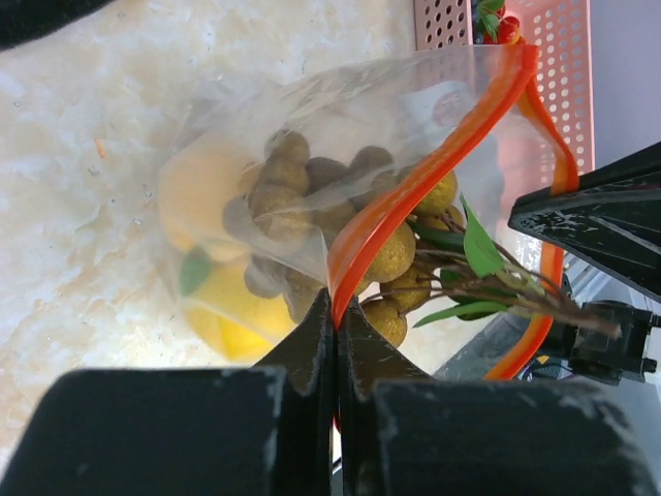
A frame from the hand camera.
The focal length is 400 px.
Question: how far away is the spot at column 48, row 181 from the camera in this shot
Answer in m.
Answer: 0.28 metres

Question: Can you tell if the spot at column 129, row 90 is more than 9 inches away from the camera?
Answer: Yes

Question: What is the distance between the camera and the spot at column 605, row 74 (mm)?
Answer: 606 millimetres

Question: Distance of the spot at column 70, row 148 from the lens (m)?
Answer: 0.29 metres

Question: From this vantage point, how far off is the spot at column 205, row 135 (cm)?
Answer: 34 centimetres

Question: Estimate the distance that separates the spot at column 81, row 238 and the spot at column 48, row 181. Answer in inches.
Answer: 2 inches

